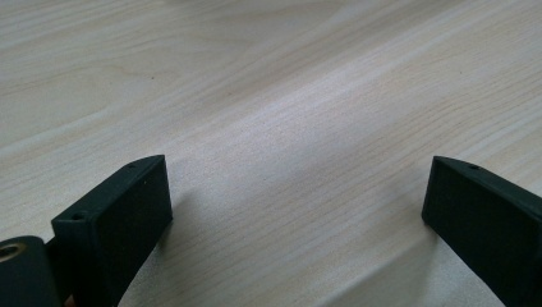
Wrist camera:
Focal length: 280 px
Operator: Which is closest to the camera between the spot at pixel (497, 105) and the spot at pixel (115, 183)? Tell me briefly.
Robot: It's the spot at pixel (115, 183).
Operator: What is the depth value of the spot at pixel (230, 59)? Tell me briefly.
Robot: I'd say 17 centimetres.
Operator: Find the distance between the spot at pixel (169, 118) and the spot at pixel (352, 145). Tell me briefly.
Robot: It's about 10 centimetres.
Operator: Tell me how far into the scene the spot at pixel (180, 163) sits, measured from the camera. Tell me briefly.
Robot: I'd say 14 centimetres.
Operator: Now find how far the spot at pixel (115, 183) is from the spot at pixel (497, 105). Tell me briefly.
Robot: I'd say 20 centimetres.
